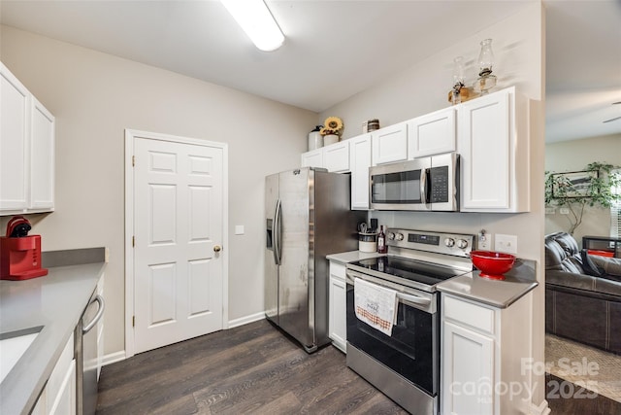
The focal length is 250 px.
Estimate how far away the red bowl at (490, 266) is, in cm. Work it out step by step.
Endpoints: (470, 256), (515, 262)
Actual span ≈ 30.4 cm
Span in the image = √((515 - 470)² + (262 - 256)²) = 45 px
Distance from the camera = focal length · actual span / span in the image = 250 · 30.4 / 45 = 168.9 cm
